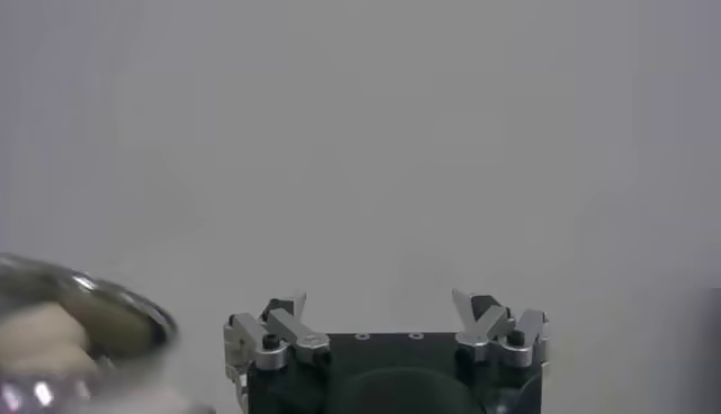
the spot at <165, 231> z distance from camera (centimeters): 55.2
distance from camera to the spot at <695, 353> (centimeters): 56.6
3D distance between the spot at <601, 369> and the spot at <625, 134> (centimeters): 35.8
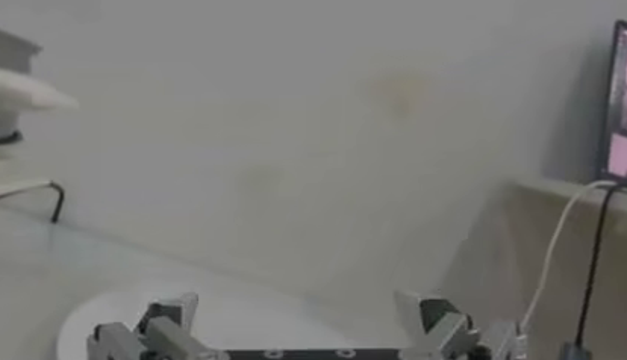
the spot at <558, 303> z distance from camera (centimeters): 77.3
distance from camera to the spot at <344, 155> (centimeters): 73.2
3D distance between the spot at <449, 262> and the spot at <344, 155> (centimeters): 23.5
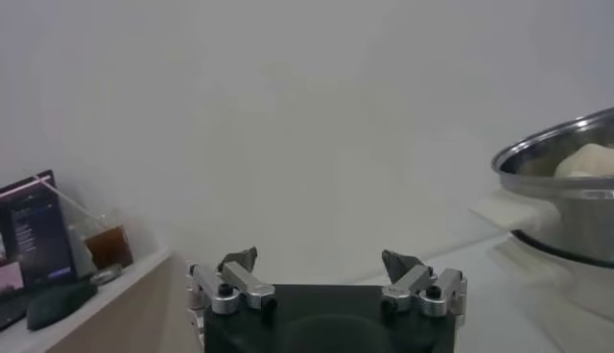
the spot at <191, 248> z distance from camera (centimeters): 71.4
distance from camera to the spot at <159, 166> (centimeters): 68.8
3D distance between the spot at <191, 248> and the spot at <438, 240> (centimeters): 54.3
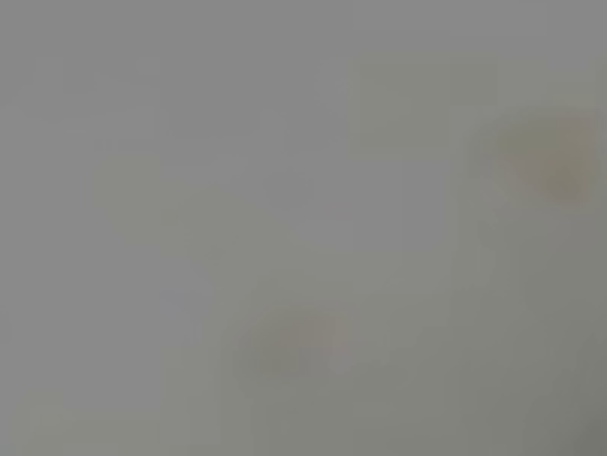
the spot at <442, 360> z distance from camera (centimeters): 72.7
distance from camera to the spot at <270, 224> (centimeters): 72.1
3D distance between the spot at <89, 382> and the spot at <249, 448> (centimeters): 12.4
